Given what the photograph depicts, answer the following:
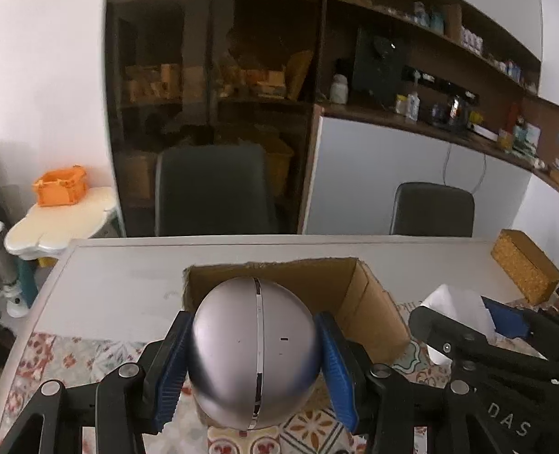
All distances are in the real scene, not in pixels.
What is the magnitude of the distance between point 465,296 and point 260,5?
1157 millimetres

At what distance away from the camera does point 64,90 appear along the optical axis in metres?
1.05

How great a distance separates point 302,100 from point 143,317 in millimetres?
989

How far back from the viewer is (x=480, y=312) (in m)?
0.13

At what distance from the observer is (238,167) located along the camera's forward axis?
36.09 inches

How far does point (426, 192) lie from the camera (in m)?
0.76

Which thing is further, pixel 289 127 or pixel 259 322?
pixel 289 127

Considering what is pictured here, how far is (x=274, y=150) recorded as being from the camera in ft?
4.03

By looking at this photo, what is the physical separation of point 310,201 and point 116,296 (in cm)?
86.7

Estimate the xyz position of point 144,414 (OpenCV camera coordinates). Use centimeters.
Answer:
(-3.5, 5.0, 5.6)

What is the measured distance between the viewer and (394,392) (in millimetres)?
63

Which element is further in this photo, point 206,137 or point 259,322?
point 206,137

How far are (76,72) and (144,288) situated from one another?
1.35m

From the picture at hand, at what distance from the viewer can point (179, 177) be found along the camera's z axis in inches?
34.14

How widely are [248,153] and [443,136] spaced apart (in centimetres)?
88.9

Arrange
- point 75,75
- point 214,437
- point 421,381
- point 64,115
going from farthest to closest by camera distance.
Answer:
point 64,115 > point 75,75 > point 421,381 > point 214,437

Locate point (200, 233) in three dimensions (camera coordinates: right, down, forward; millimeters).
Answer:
(-266, 19, 919)

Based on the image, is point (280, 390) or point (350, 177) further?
point (350, 177)

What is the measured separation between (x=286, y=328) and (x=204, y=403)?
40 millimetres

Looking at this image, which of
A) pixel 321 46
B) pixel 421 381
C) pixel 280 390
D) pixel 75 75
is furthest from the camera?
pixel 75 75

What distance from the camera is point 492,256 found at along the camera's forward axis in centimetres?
72.6

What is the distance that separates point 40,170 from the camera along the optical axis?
122.0 centimetres

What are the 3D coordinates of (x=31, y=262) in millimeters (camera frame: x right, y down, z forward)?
(-1211, 151, 969)
